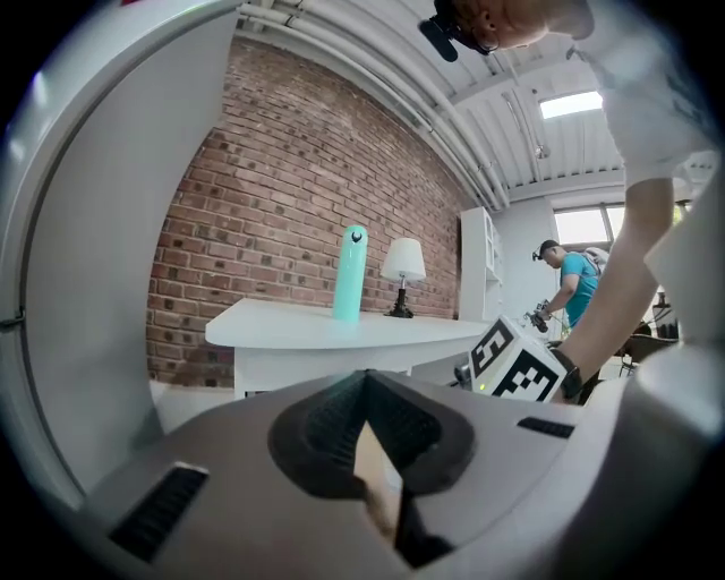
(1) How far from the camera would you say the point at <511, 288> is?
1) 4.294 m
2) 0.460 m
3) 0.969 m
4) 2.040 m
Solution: 4)
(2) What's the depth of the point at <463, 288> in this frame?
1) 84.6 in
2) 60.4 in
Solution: 2)
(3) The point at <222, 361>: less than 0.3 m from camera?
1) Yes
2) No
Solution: 2)
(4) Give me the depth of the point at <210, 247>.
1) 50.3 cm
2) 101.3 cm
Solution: 1)
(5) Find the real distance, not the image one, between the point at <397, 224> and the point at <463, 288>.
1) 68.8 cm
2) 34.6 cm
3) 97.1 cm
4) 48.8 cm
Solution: 3)
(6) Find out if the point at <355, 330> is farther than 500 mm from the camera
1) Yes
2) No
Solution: 2)
